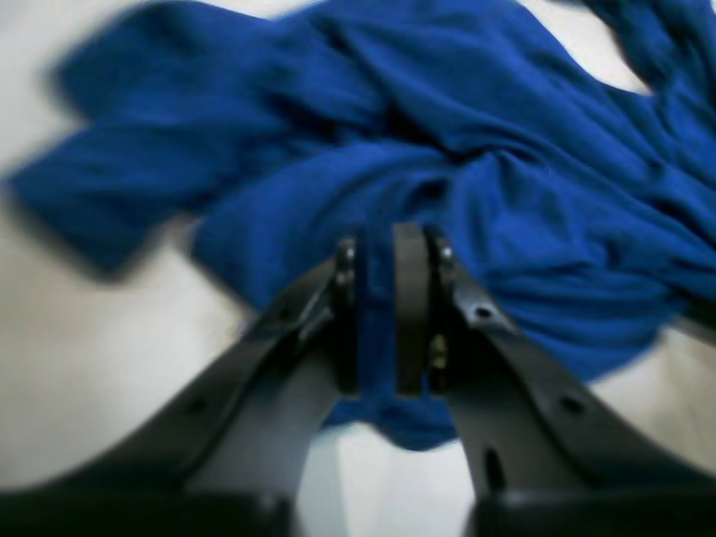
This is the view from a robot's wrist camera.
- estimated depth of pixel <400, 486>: 18.0 cm
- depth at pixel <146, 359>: 18.8 cm
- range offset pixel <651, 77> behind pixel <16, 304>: 9.6 cm
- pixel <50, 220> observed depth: 19.9 cm
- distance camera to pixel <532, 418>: 5.8 cm
